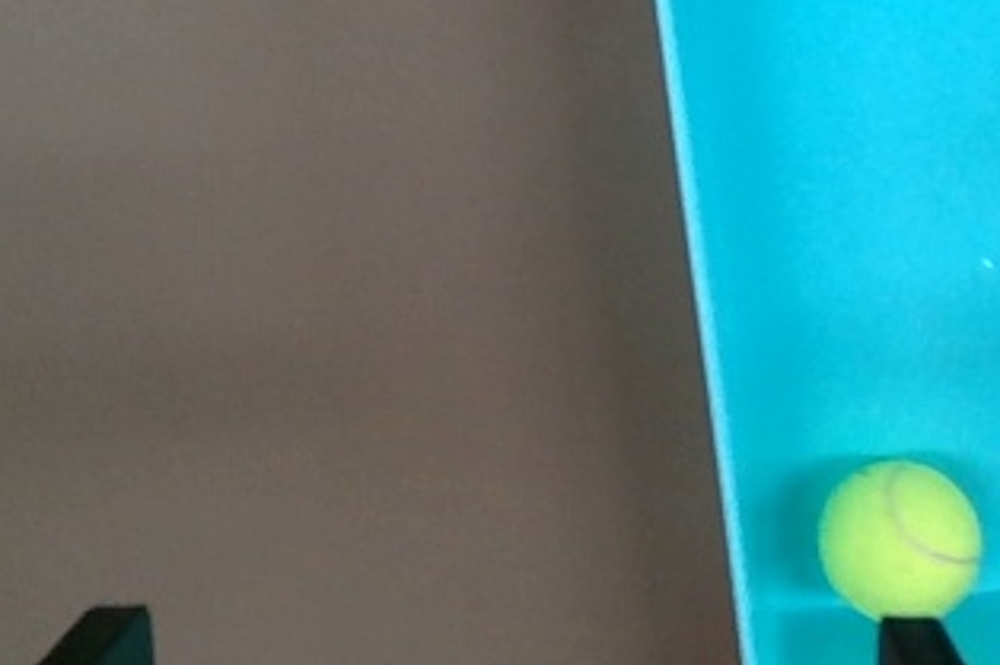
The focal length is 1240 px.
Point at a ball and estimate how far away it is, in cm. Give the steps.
Position in the image: (906, 542)
Edge pixels: (820, 540), (982, 540)
Size in the image = 982 - 820 = 162 px
Actual size ~ 6.5 cm
Depth = focal length * actual size / size in the image = 1240 * 6.5 / 162 = 49.8 cm
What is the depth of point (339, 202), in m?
0.53
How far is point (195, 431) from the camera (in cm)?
55.0
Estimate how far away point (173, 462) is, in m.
0.55
